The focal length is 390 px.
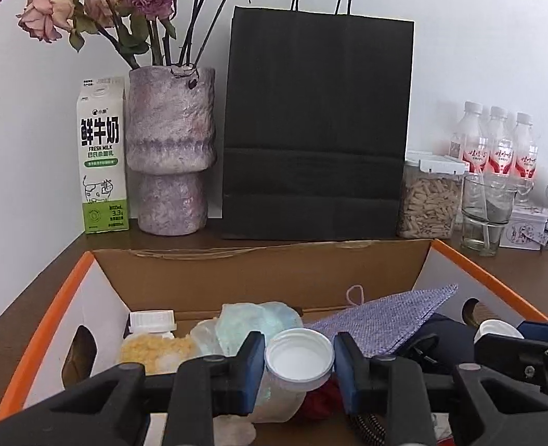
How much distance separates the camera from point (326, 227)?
0.553m

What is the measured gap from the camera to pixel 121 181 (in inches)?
21.53

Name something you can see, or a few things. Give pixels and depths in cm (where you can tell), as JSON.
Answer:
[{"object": "small white-capped bottle", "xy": [152, 320], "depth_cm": 29.4}, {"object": "white bottle cap", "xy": [299, 360], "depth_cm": 13.1}, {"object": "crumpled plastic bag", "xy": [251, 321]}, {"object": "purple cloth pouch", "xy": [387, 316], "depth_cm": 23.7}, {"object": "black paper bag", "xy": [316, 126], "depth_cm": 51.8}, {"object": "glass", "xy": [485, 212]}]

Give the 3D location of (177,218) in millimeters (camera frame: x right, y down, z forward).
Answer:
(-140, -7, 549)

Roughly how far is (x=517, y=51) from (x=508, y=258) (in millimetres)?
407

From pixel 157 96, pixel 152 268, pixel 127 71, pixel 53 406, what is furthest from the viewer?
pixel 127 71

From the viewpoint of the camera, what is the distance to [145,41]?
0.467 metres

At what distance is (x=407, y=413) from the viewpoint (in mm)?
69

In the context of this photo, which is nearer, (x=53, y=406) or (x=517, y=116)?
(x=53, y=406)

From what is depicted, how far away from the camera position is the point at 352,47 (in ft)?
1.603

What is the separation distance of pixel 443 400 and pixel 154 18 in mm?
486

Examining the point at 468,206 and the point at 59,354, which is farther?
the point at 468,206

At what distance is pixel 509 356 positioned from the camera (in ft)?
0.489

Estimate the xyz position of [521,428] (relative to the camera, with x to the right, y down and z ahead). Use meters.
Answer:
(0.046, 0.038, 0.055)

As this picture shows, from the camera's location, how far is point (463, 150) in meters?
0.588

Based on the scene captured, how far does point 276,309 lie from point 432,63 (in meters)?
0.579

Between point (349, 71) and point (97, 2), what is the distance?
1.228ft

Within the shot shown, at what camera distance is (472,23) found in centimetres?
56.7
